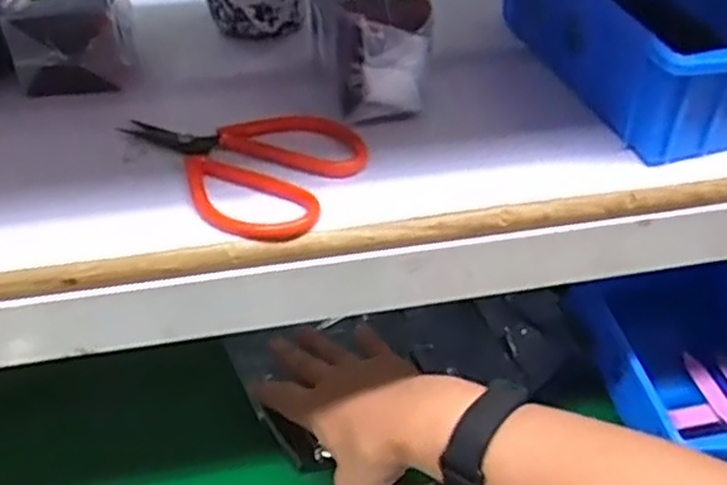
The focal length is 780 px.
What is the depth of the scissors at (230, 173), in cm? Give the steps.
Edge pixels: (123, 132), (346, 124)
Real size across the view ≈ 11.2 cm
Apparent size = √((346 − 123)² + (132 − 124)²) = 223 px
Depth = focal length × real size ÷ apparent size = 780 × 11.2 ÷ 223 = 39.2 cm
